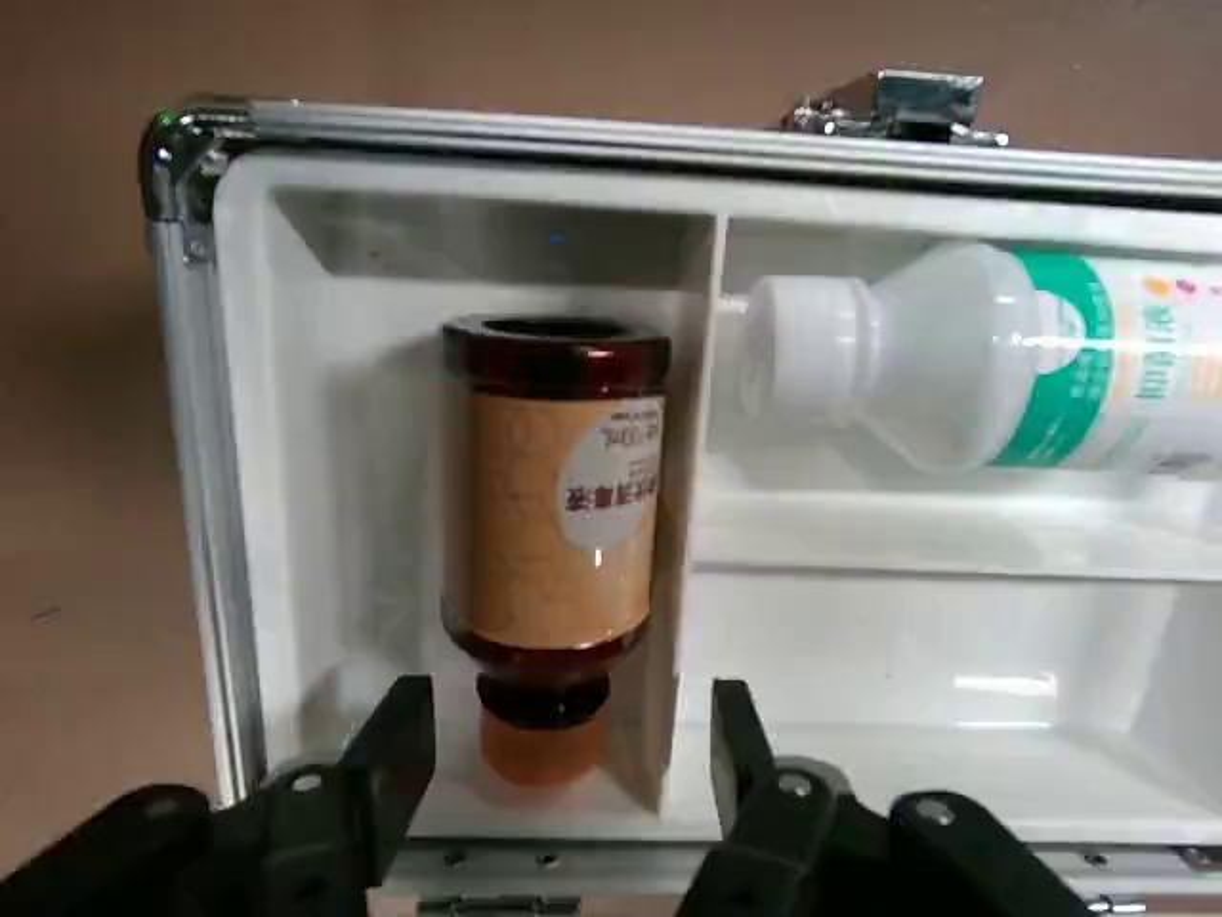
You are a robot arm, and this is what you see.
Q1. how long is the brown bottle at (554, 400) actually, not in the image
A) 0.067 m B) 0.102 m C) 0.154 m
A1. B) 0.102 m

Q2. the brown bottle at (554, 400) how wide
A) 0.041 m B) 0.088 m
A2. A) 0.041 m

Q3. please estimate depth for the brown bottle at (554, 400)
A) 0.037 m B) 0.128 m C) 0.020 m D) 0.069 m
A3. B) 0.128 m

Q4. Give me the depth of the latch at (888, 104).
A) 0.443 m B) 0.230 m C) 0.119 m
A4. C) 0.119 m

Q5. How far is the case at (999, 635) from where the picture was taken?
A) 0.100 m B) 0.026 m C) 0.050 m D) 0.197 m
A5. D) 0.197 m

